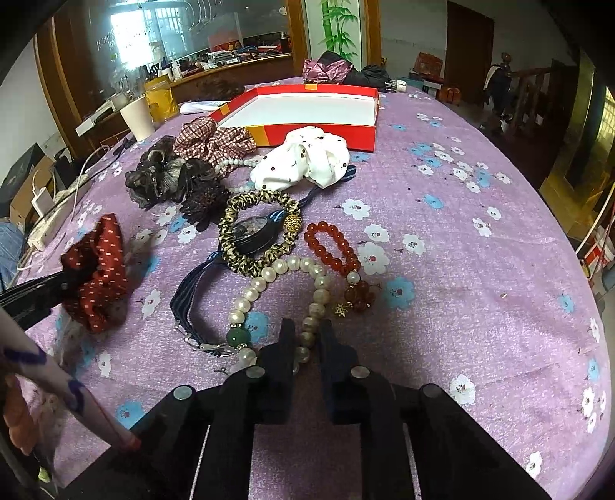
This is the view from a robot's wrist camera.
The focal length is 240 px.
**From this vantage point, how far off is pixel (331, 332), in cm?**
Approximately 10.5 centimeters.

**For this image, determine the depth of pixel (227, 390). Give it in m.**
Estimated at 0.066 meters.

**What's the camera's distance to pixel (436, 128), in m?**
That's 0.286 meters.

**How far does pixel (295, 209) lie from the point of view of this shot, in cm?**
I'd say 16.4 centimeters.

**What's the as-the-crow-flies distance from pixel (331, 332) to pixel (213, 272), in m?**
approx 0.098 meters

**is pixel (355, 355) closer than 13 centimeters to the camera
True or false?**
True.

